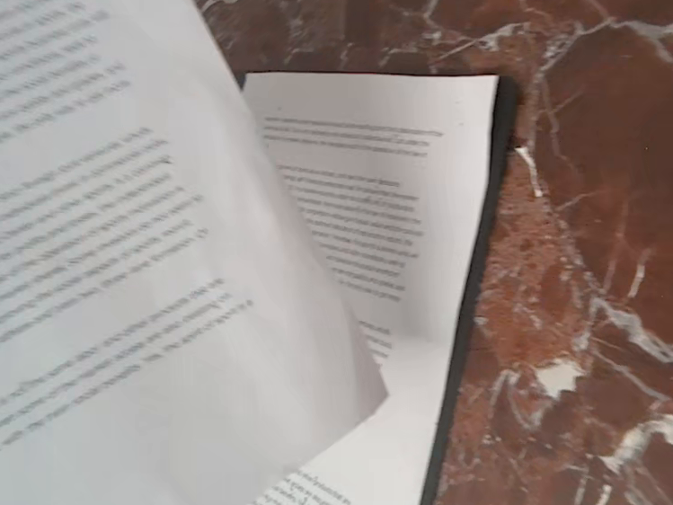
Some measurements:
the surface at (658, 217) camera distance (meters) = 0.227
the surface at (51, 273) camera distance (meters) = 0.247
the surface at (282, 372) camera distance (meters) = 0.243
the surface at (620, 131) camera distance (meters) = 0.244
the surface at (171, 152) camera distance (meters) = 0.250
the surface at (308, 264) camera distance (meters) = 0.249
